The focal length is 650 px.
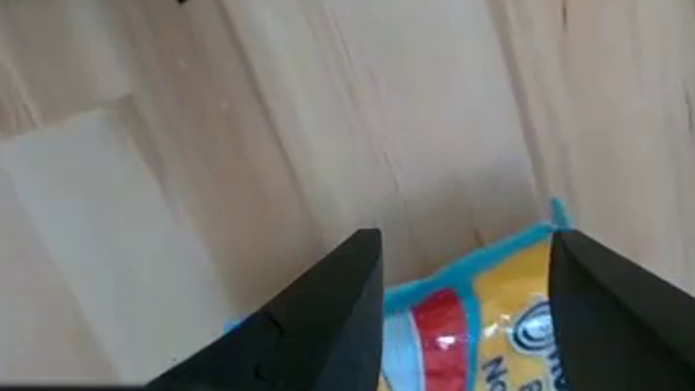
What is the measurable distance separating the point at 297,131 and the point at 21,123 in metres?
0.081

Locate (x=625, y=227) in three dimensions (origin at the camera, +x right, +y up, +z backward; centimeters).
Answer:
(10.5, -1.2, -23.5)

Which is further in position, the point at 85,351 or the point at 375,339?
the point at 85,351

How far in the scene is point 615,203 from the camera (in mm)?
231

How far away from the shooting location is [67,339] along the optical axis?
0.731ft

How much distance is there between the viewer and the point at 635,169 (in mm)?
228

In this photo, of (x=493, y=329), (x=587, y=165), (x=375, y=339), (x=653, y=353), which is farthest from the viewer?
(x=587, y=165)

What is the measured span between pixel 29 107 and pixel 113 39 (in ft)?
0.105

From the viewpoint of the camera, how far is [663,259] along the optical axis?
242mm

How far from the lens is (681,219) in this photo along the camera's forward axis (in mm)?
237

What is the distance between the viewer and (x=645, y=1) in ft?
0.680

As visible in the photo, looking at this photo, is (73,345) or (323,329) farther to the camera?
(73,345)

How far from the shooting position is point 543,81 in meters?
0.213

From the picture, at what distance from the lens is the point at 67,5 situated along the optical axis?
7.42 inches

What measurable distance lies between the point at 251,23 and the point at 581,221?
0.136 meters

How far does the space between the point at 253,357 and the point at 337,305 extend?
0.048 feet

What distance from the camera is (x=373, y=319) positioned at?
0.091 meters

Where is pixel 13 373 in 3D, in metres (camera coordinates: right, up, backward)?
(-0.108, -0.057, -0.224)

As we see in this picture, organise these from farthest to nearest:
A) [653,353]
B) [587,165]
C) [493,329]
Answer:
[587,165] → [493,329] → [653,353]

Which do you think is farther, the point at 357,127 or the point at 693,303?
the point at 357,127

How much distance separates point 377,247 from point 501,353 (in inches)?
4.82

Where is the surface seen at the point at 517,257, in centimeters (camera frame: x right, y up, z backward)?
(5.3, -1.9, -19.9)

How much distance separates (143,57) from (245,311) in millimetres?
90
